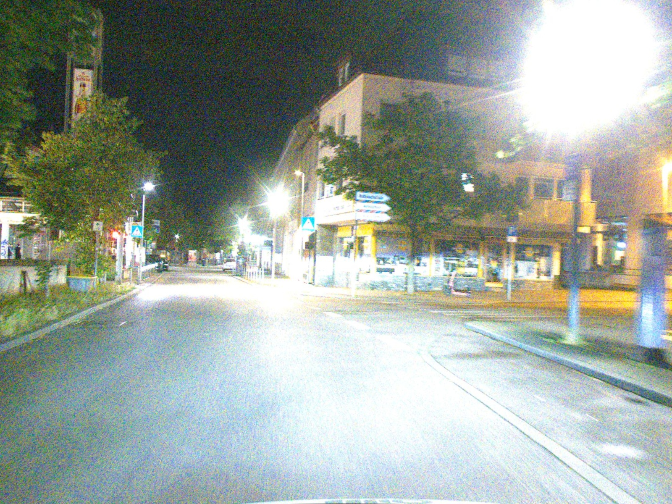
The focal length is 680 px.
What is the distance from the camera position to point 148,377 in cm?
818

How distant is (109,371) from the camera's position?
27.9ft

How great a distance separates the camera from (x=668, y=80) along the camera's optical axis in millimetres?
11425

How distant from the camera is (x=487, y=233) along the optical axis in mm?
32770

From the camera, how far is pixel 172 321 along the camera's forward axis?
14.5 metres

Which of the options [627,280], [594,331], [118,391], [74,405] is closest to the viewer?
[74,405]

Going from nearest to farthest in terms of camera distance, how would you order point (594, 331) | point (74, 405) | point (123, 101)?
1. point (74, 405)
2. point (594, 331)
3. point (123, 101)

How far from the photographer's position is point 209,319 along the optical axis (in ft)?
50.0

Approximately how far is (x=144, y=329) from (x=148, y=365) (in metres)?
4.06

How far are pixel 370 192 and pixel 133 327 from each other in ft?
48.8

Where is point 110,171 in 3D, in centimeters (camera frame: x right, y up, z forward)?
(-788, 268, 2377)

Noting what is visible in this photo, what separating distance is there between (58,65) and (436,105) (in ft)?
60.8

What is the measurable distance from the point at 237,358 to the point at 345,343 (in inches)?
92.9

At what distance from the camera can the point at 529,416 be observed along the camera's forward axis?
6.41 meters

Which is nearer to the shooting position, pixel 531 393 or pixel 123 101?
pixel 531 393

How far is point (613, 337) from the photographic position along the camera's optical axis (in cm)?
1195

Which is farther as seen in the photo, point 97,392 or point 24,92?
point 24,92

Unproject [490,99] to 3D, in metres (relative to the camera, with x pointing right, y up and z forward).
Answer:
(7.61, 7.15, 33.27)

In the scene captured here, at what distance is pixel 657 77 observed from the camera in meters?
12.5

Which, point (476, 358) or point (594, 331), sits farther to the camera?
point (594, 331)

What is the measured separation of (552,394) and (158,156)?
67.2 ft

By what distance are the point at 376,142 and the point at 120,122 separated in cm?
1239

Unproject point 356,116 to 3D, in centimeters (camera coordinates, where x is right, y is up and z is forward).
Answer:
(98, 614, 3234)
